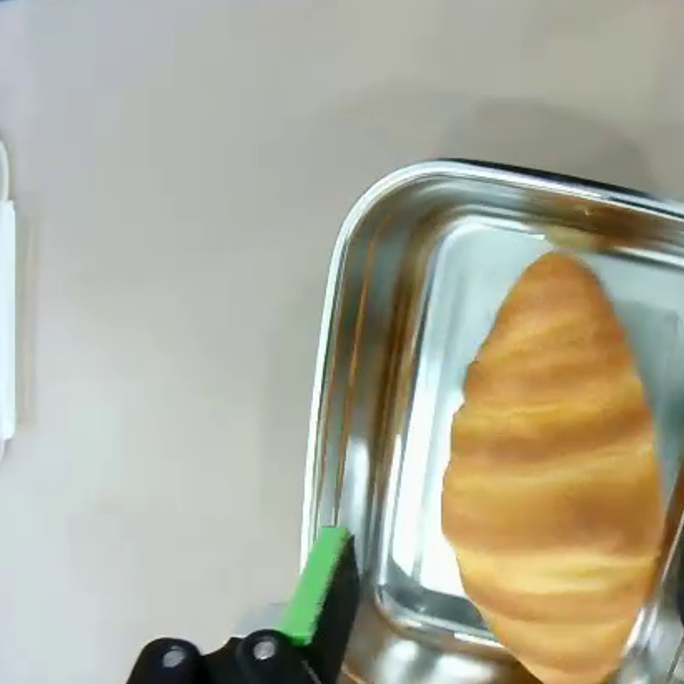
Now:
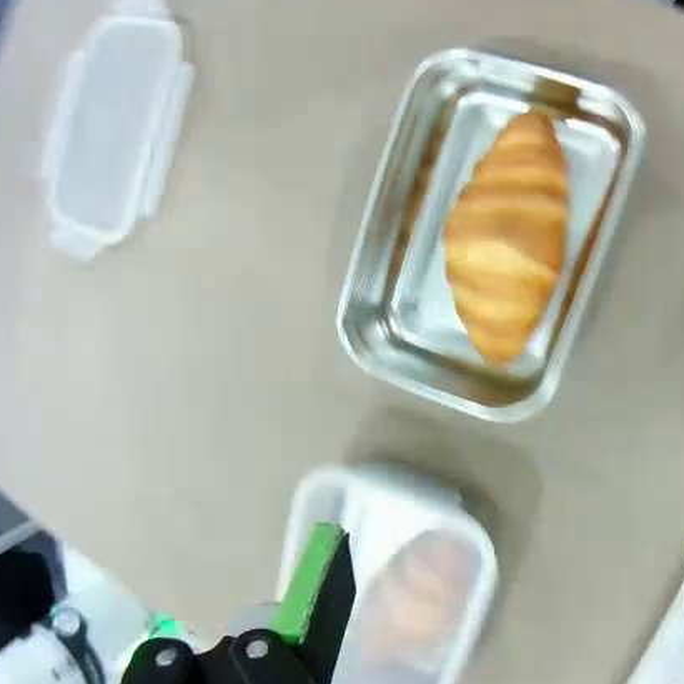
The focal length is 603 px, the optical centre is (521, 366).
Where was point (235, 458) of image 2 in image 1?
out of view
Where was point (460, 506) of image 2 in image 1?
out of view
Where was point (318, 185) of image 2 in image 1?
[218, 394]
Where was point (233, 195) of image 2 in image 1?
[104, 408]
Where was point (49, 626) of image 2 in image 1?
out of view
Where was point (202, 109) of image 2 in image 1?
[36, 273]
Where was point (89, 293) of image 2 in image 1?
out of view
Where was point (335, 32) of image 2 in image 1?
[197, 125]
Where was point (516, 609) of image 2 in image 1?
out of view
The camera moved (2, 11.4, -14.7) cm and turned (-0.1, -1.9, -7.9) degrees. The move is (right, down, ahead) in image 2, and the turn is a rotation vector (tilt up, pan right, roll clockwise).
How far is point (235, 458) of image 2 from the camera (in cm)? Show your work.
Match in image 1: out of view, so can't triangulate
Estimated depth ≈ 42.6 cm
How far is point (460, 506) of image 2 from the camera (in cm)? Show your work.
Match in image 1: out of view, so can't triangulate
Estimated depth ≈ 35.0 cm
